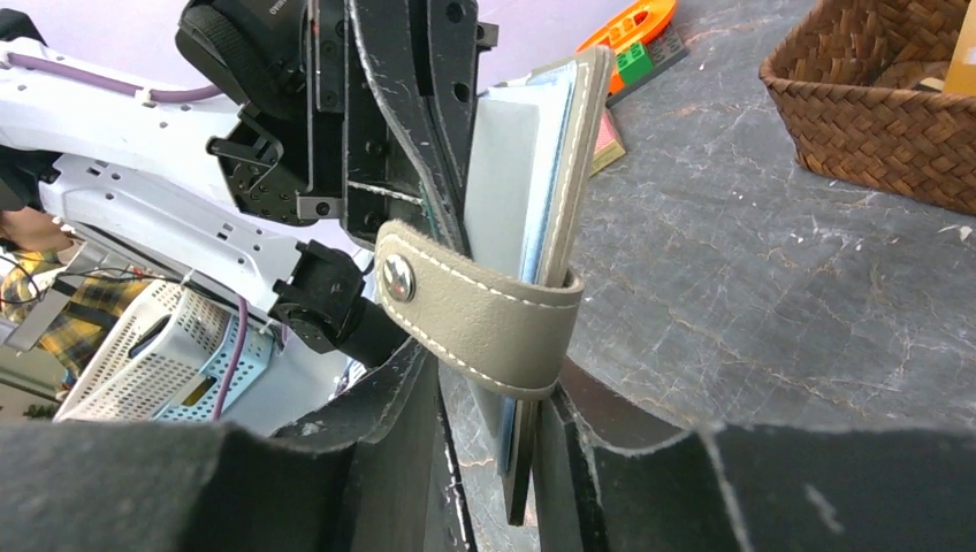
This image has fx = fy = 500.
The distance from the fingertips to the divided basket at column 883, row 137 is 237 mm.
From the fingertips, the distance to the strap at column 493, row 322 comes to 59 mm.
